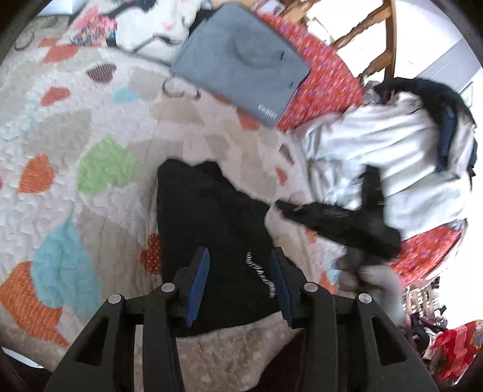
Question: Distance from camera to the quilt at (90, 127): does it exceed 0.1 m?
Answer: yep

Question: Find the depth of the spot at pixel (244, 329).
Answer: approx. 20.6 cm

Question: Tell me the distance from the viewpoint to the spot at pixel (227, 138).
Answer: approx. 38.5 cm

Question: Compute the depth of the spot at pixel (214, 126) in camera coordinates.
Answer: approx. 37.5 cm

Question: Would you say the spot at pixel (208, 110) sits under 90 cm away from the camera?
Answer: yep

